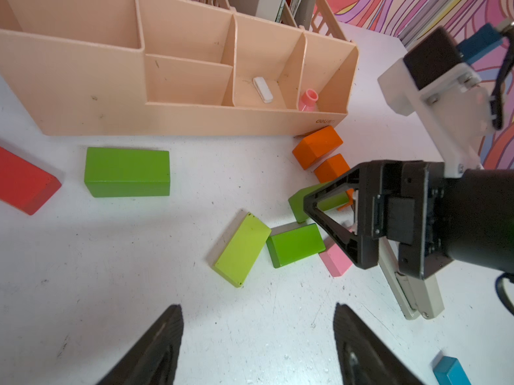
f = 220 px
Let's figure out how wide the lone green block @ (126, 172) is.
3.8 centimeters

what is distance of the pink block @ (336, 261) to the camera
23.5 centimeters

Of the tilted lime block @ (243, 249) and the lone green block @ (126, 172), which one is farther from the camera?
The tilted lime block

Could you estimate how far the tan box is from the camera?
15.4 centimeters

